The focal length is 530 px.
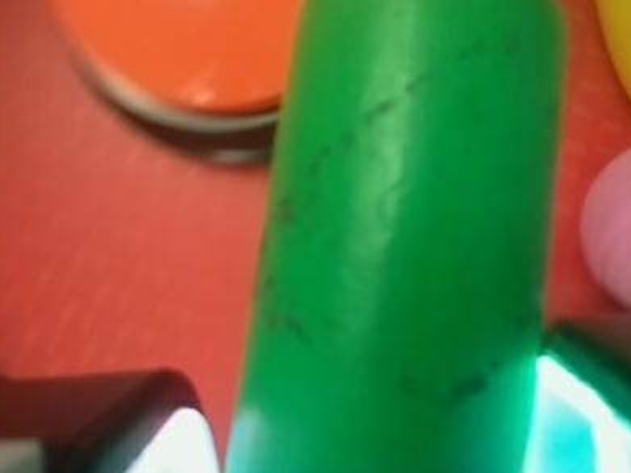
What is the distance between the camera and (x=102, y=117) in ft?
0.481

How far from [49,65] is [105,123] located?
0.023 meters

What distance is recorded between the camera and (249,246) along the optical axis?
14.3 centimetres

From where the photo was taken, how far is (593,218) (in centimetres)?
11.9

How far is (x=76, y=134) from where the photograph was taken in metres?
0.147

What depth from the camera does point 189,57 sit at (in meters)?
0.111

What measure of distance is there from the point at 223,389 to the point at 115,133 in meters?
0.074

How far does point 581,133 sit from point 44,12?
15.1 centimetres

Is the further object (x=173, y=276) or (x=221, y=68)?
(x=173, y=276)

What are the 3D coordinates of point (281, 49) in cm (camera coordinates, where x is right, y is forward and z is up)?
(-0.7, 11.0, 3.9)

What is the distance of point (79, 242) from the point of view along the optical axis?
0.148 metres

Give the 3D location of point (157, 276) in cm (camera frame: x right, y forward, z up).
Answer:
(-4.2, 14.6, -1.1)

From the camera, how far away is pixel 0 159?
15.0 cm

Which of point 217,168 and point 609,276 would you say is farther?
point 217,168

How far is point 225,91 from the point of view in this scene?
11.1 cm

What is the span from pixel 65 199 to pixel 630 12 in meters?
0.153

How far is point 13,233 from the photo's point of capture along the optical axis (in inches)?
5.89

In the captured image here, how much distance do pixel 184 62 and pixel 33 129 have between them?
0.063 meters

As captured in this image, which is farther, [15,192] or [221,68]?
[15,192]

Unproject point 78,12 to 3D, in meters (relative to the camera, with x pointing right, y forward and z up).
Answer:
(-0.051, 0.113, 0.047)

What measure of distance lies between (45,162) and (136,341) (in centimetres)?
5.5
